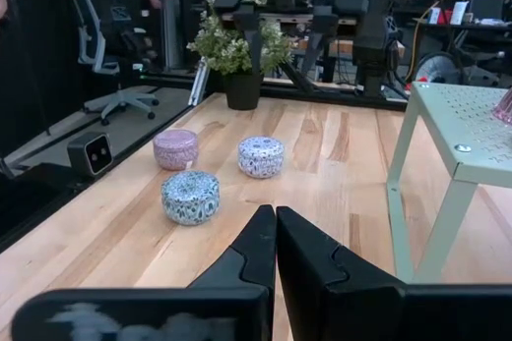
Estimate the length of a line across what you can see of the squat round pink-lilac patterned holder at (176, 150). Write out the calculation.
True size ≈ 5.8 cm
Edge pixels: (155, 150), (198, 150)
Apparent size = 198 − 155 = 43 px
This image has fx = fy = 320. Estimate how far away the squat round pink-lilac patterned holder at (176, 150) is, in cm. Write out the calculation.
Distance = focal length × true size ÷ apparent size = 320 × 5.8 ÷ 43 = 43.2 cm
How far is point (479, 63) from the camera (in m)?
3.614
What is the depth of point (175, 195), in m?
0.331
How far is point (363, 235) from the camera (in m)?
0.341
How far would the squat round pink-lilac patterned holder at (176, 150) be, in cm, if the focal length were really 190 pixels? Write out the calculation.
Distance = focal length × true size ÷ apparent size = 190 × 5.8 ÷ 43 = 25.6 cm
